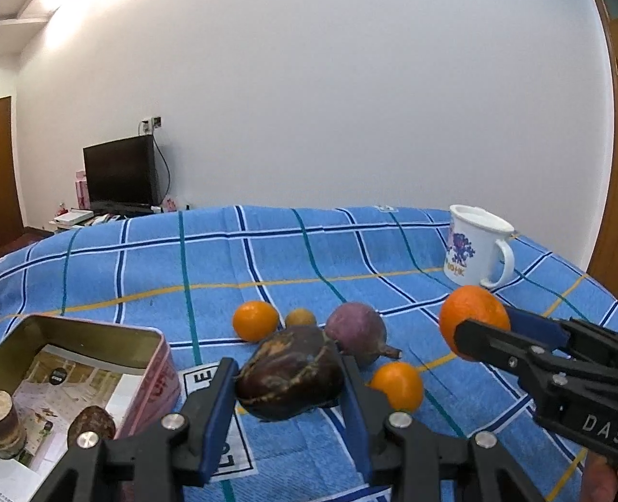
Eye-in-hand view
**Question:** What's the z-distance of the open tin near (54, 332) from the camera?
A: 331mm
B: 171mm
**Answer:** B

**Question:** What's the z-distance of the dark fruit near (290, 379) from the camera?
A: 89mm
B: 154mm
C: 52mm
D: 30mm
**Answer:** A

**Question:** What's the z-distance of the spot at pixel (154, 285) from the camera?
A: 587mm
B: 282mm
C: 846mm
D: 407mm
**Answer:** B

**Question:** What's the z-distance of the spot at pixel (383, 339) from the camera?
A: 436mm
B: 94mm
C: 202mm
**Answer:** C

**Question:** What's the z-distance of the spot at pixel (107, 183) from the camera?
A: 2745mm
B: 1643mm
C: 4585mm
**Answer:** B

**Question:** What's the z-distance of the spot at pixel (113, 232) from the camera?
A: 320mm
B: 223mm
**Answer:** A

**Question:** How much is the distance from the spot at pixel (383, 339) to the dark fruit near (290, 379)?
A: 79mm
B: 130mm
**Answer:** B

